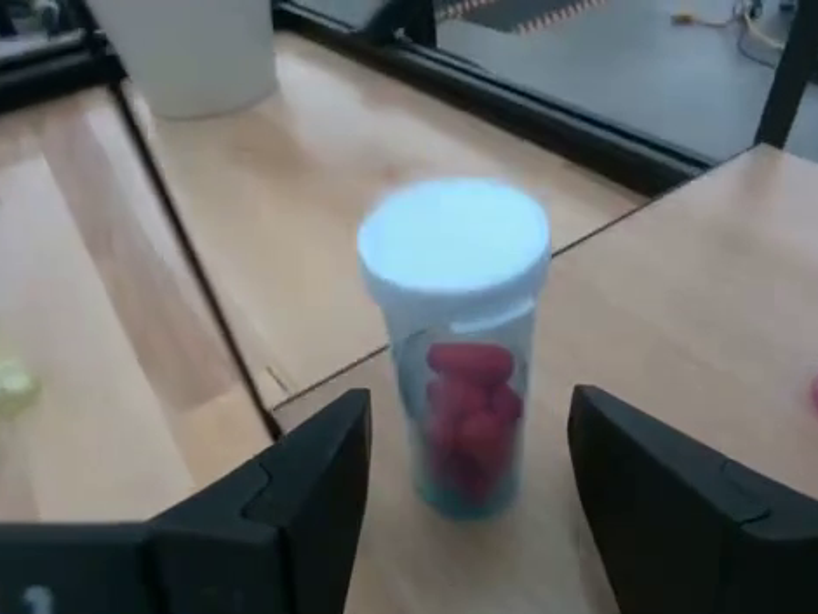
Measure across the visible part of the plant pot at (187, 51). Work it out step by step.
Real span: about 9.8 cm
Edge pixels: (120, 60), (274, 60)
Span in the image = 274 - 120 = 154 px
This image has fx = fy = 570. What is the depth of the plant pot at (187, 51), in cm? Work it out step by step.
Depth = focal length * real span / span in the image = 570 * 9.8 / 154 = 36.3 cm
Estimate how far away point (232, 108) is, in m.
0.386
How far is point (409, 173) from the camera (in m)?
0.300
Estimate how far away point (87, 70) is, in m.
0.445
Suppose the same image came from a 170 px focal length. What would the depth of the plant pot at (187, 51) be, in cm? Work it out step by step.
Depth = focal length * real span / span in the image = 170 * 9.8 / 154 = 10.8 cm
